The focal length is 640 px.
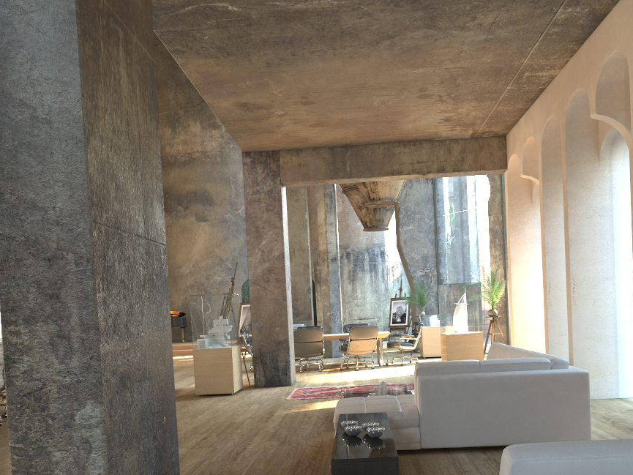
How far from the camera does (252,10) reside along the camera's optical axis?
6024mm

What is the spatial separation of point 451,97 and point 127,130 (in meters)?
5.88

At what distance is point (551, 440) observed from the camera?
4888 mm

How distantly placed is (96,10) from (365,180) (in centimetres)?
781

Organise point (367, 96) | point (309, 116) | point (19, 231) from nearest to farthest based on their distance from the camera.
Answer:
point (19, 231) < point (367, 96) < point (309, 116)

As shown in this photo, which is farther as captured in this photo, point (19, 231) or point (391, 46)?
point (391, 46)

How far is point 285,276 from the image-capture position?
34.7ft

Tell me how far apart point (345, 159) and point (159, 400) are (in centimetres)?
755

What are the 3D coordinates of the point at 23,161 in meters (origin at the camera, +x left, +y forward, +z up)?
(1.30, 2.97, 0.33)

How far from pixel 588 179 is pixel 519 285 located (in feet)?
10.2

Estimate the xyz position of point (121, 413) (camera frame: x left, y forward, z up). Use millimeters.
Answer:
(939, 3028, -845)

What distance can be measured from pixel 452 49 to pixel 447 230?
162ft

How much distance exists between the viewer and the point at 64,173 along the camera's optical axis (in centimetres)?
295

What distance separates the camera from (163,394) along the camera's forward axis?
369cm

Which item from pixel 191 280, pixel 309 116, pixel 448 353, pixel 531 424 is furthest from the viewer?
pixel 191 280

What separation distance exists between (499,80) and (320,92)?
7.09 ft

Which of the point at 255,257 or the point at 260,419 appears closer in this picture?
the point at 260,419

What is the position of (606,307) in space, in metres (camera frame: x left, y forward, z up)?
(-3.39, 7.41, -0.80)

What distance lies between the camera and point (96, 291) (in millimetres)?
2894

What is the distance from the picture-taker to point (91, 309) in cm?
287

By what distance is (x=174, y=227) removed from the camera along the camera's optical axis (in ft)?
81.1

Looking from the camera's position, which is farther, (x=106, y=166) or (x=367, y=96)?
(x=367, y=96)

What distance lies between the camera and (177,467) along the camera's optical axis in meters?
3.82
